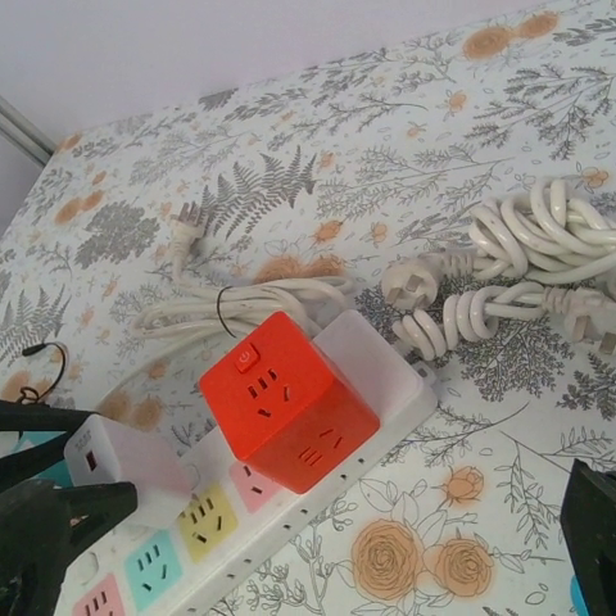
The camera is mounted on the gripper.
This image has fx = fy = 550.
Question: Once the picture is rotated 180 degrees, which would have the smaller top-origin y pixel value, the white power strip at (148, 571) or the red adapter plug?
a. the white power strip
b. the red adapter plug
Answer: a.

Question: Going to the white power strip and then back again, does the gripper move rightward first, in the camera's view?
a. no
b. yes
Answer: a.

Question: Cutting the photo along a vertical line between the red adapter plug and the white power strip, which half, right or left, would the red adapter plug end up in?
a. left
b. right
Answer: b.

